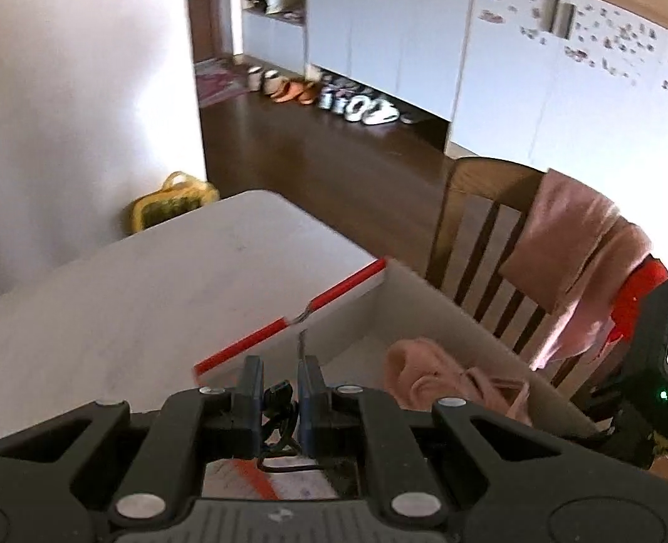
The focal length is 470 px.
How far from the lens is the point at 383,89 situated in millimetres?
2296

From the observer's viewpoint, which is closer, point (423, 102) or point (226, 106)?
point (423, 102)

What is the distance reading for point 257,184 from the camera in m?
2.010

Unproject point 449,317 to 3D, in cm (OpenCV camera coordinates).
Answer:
(10.1, 4.0, 40.0)

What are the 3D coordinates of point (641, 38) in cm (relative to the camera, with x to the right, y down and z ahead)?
(114.1, -80.6, 126.4)

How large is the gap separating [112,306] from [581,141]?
1.815 meters

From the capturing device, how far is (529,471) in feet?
0.223

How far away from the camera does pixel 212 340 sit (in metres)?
0.481

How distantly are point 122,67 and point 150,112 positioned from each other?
171 millimetres

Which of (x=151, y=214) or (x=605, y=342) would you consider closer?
(x=605, y=342)

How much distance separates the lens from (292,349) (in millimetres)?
407

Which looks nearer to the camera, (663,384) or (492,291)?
(663,384)

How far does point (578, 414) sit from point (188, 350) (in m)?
0.377

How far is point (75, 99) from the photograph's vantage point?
1.004 meters

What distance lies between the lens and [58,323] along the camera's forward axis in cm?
47.1

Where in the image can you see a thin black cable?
[284, 466]

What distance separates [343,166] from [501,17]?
996 millimetres

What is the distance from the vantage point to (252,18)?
2667mm
